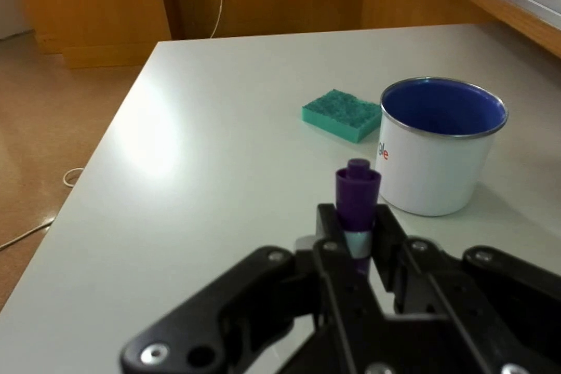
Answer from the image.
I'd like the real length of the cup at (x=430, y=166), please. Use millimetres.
130
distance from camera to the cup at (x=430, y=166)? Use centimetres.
30.9
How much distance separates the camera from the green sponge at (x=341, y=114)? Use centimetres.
45.7
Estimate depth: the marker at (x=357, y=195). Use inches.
6.1
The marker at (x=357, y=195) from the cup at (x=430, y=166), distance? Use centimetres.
18.1
